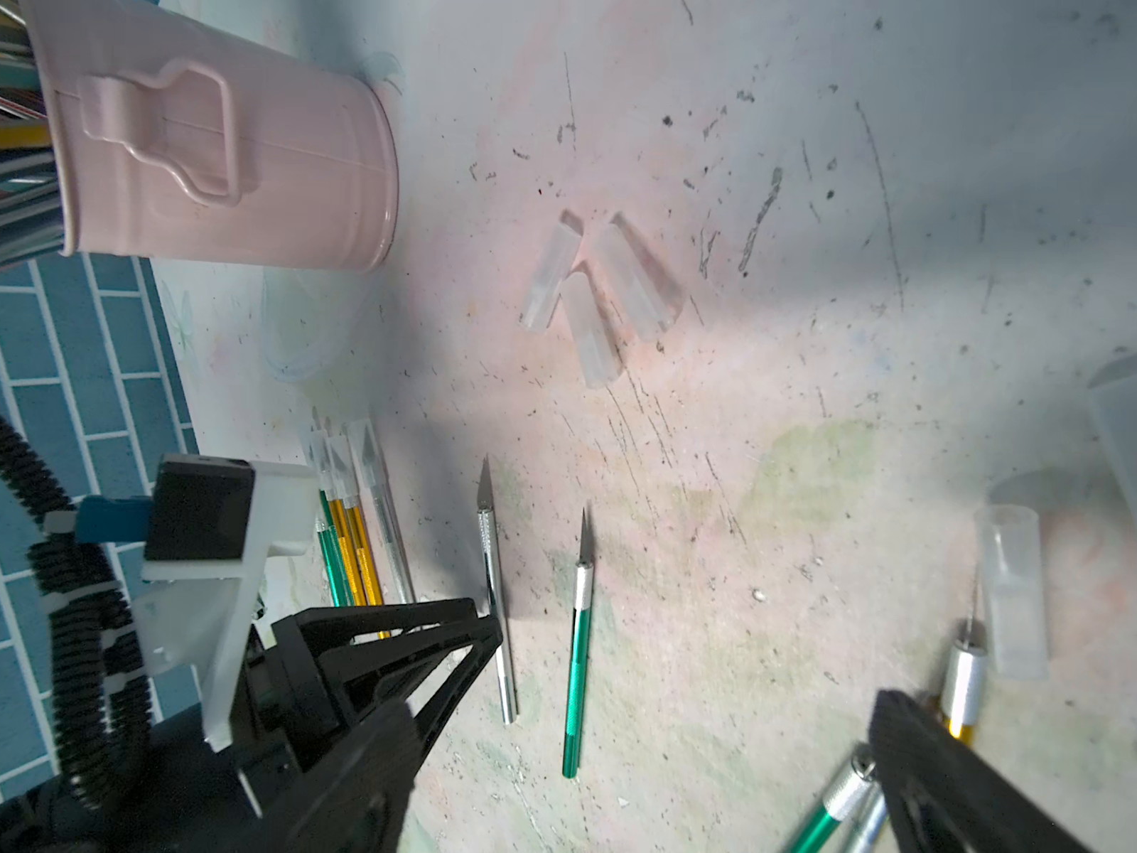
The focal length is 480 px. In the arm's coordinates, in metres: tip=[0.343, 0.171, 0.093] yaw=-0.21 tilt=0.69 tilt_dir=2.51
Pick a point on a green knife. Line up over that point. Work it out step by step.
Green knife: pixel (585, 534)
Going straight down, the gripper lands at: (785, 564)
Offset right in the image ≈ -0.087 m
Offset up in the image ≈ -0.010 m (measured parallel to the ground, though from here the point appears above the landing spot)
Image right, in the arm's axes = (cos(yaw), sin(yaw)) = (cos(-0.21), sin(-0.21)) = (0.978, -0.208)
Image up, in the arm's axes = (-sin(yaw), cos(yaw)) = (0.208, 0.978)
Move = offset right × image right + offset up × image up = -0.087 × (0.978, -0.208) + (-0.010) × (0.208, 0.978) = (-0.087, 0.008) m
New position = tip + move = (0.343, 0.171) + (-0.087, 0.008) = (0.256, 0.179) m
Distance to move = √((-0.087)² + 0.008²) = 0.087 m
Already lined up (within 0.02 m)? 0.087 ≥ 0.02, so no
